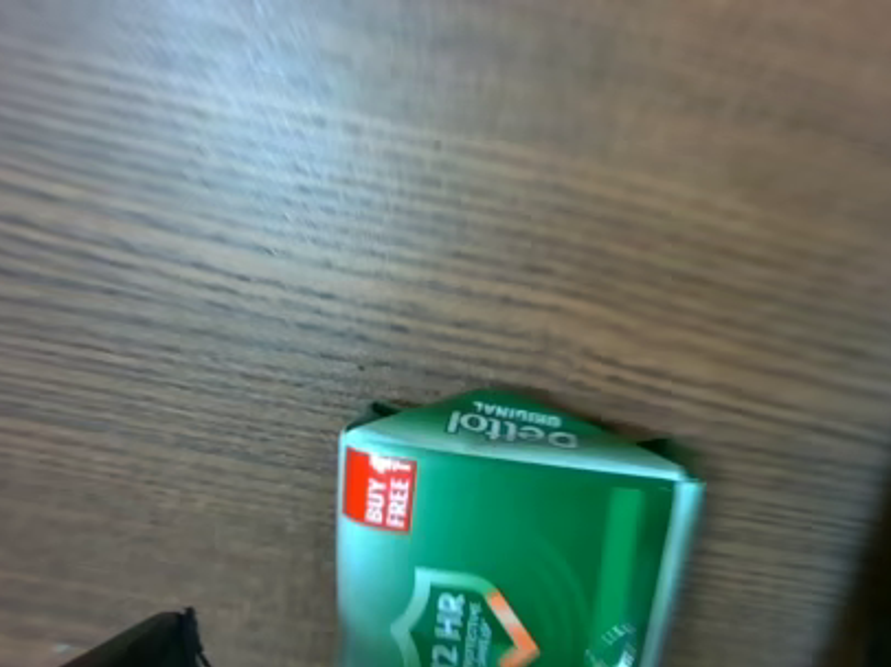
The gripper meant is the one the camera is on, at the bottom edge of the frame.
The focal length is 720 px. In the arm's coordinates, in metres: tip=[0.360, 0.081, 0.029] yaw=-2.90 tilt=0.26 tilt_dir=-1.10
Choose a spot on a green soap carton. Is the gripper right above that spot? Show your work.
Green soap carton: at (497, 615)
Spot straight below the gripper: (532, 599)
Gap right in the picture ≈ -0.005 m
Gap up in the picture ≈ -0.003 m
Picture right, in the arm's axes = (cos(yaw), sin(yaw)) = (cos(-2.90), sin(-2.90)) = (-0.971, -0.239)
Picture up, in the arm's axes = (-sin(yaw), cos(yaw)) = (0.239, -0.971)
Move = gap right · picture right + gap up · picture up = -0.005 · (-0.971, -0.239) + (-0.003) · (0.239, -0.971) = (0.004, 0.004) m
New position = tip + move = (0.360, 0.081) + (0.004, 0.004) = (0.364, 0.085) m
Length of the move = √(0.004² + 0.004²) = 0.006 m
Lined up (within 0.02 m)? 0.006 < 0.02, so yes
